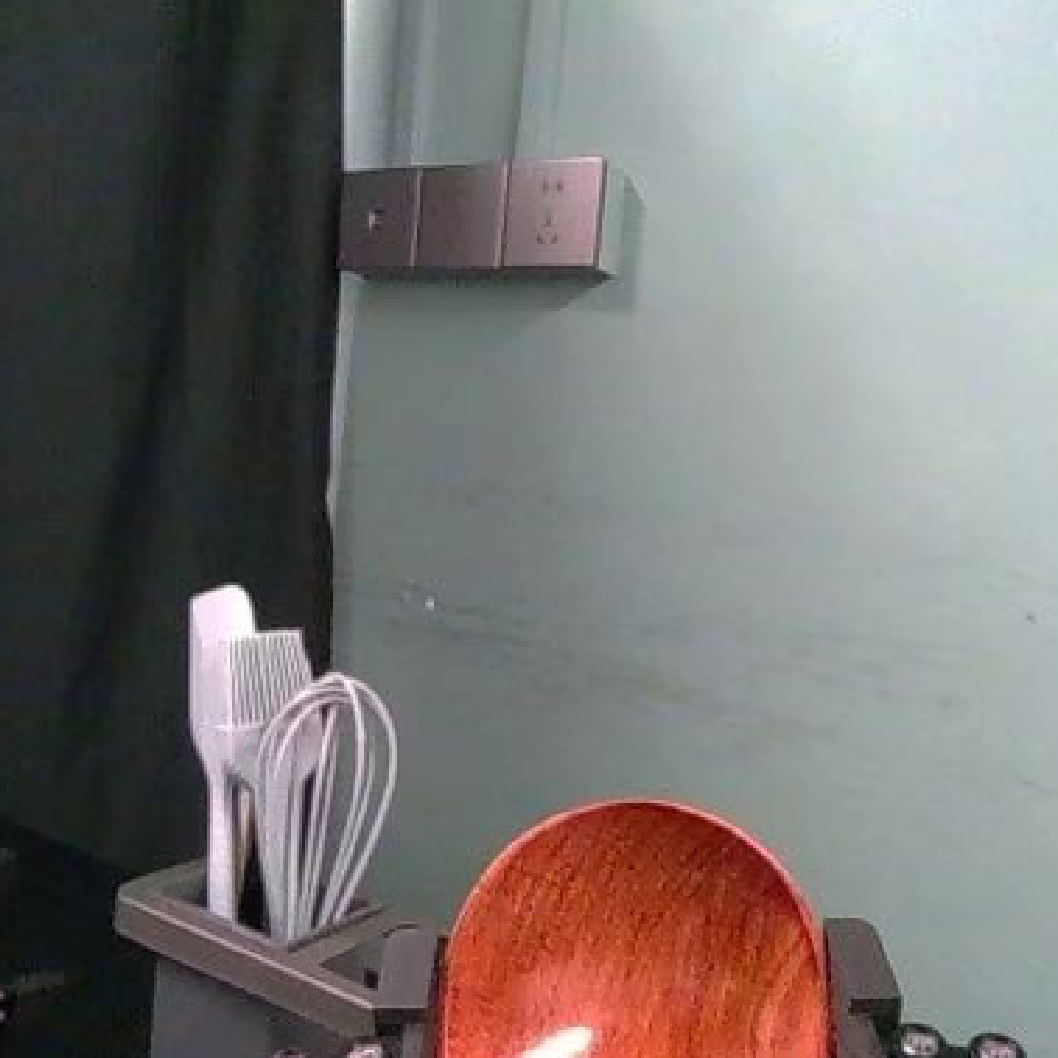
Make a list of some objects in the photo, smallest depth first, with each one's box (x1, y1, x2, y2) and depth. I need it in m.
- white spatula: [188, 585, 255, 918], 0.395 m
- wall power socket: [339, 157, 630, 277], 0.868 m

